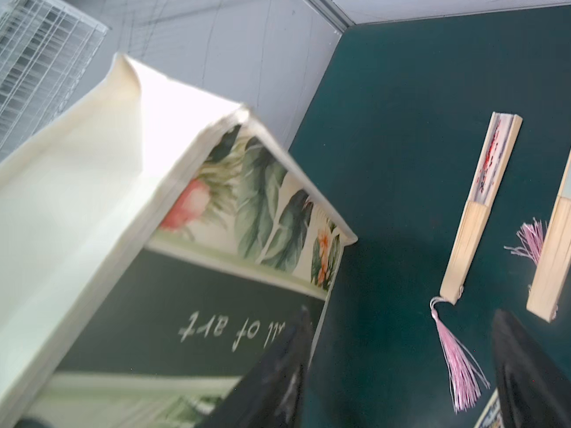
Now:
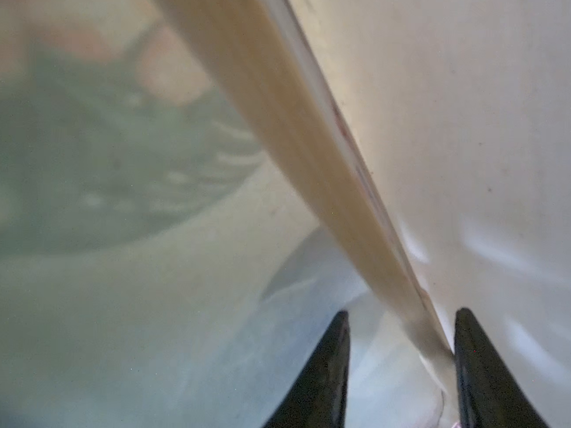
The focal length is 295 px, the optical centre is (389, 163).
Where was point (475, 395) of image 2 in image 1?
on the gripper
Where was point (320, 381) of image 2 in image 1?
on the gripper
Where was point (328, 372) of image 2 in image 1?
on the gripper
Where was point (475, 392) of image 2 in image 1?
on the gripper
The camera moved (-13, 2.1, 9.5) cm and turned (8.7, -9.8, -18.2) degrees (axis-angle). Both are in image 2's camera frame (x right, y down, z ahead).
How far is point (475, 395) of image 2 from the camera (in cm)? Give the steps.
Match in image 1: it moves with the camera, so can't triangulate
Depth ≈ 6.3 cm
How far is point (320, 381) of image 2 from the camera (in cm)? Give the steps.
Match in image 1: it moves with the camera, so can't triangulate
Depth ≈ 7.3 cm
